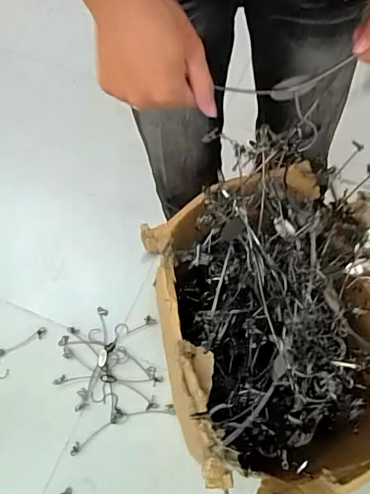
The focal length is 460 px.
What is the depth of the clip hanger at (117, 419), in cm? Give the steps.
Opposite edges: (70, 449), (172, 404)
True span ≈ 28.6 cm
Span in pixels = √((172 − 70)² + (449 − 404)²) = 111 px
Depth = focal length × true span / span in pixels = 460 × 28.6 / 111 = 118.5 cm
